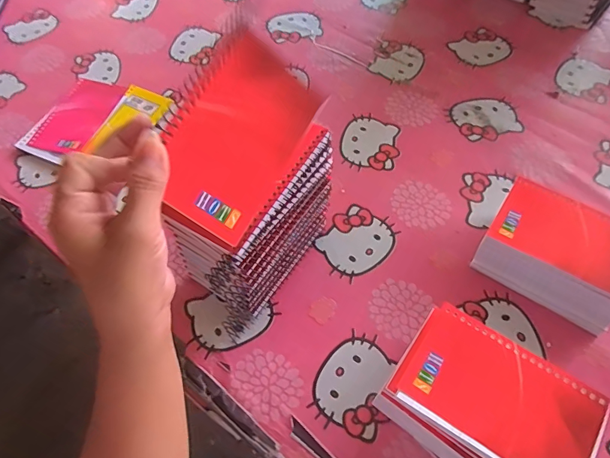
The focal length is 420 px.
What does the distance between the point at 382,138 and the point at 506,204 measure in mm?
184

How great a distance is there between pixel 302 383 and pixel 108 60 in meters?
0.546

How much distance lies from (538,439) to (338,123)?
1.317 feet

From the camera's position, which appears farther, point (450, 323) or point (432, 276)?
point (432, 276)

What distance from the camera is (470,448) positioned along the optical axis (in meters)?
0.293

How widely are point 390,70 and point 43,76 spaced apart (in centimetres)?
49.8

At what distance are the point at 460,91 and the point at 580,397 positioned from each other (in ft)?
1.342

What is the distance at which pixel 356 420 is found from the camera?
369mm

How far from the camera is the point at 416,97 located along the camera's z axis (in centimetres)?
56.8

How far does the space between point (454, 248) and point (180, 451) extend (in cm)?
32.3

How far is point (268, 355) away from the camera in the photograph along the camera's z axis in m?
0.400

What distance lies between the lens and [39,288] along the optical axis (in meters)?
1.438

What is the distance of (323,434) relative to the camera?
365mm

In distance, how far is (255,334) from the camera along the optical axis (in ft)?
1.355

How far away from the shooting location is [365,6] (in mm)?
680

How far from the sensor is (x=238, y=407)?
37.5cm

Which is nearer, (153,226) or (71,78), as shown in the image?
(153,226)

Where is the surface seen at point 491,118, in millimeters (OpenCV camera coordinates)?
(239, -141, 544)

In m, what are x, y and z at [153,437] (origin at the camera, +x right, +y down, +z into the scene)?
(-0.103, 0.142, 0.286)

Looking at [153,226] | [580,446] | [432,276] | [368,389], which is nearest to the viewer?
[153,226]

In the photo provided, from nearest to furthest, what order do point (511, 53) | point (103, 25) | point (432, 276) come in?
1. point (432, 276)
2. point (511, 53)
3. point (103, 25)

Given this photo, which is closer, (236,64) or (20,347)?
(236,64)

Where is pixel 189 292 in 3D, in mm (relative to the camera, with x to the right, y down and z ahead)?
(-119, 65, 434)
